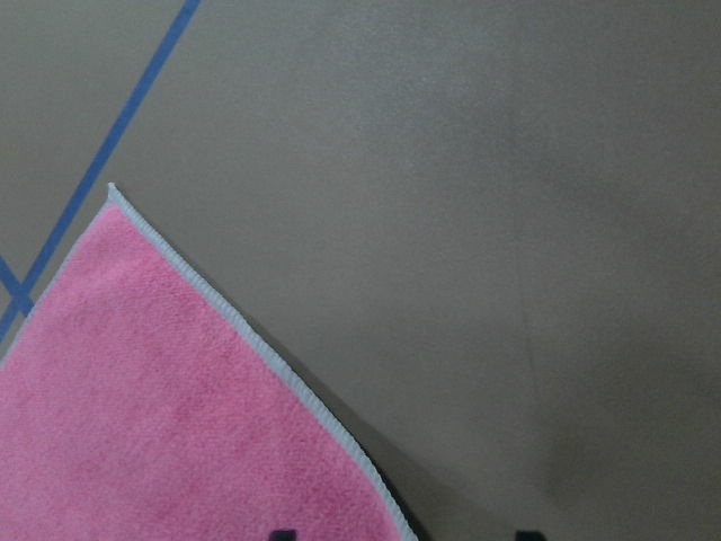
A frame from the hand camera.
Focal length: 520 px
Which of the spot at pixel column 501, row 17 and the spot at pixel column 650, row 170 is at the front, depth-wise? Answer: The spot at pixel column 650, row 170
How far into the scene is the spot at pixel column 523, row 73, counting from the camera? Answer: 7.4 in
Please report the distance between the lens and the spot at pixel column 177, row 87. Answer: 10.4 in
In this picture, how far from the camera is the spot at pixel column 325, row 201? Answer: 8.5 in
Give me the range from the camera to the spot at pixel column 486, row 463. Answer: 6.9 in
